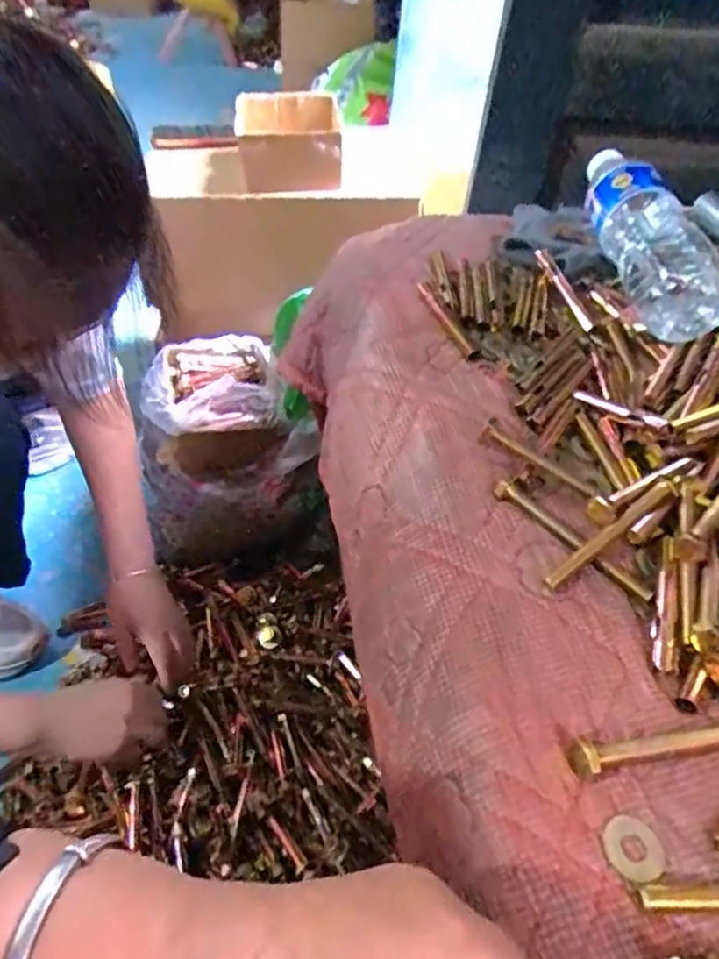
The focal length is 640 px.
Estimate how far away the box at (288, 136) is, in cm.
88.0
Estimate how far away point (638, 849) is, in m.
0.27
